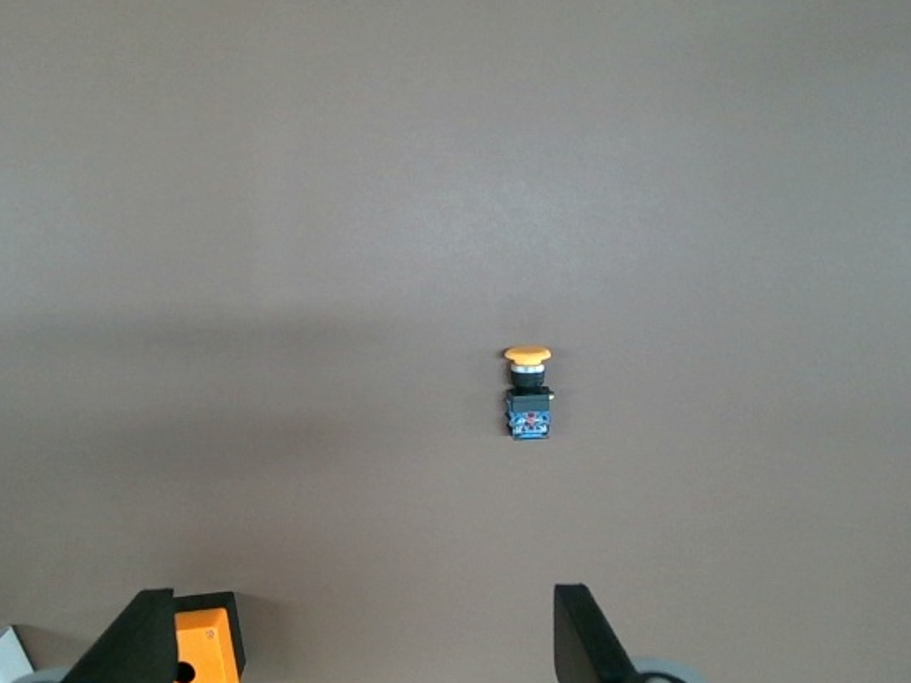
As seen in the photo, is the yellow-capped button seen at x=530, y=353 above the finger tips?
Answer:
yes
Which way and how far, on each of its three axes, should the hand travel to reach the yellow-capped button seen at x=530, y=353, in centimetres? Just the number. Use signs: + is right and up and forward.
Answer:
11.8, 2.4, 38.4
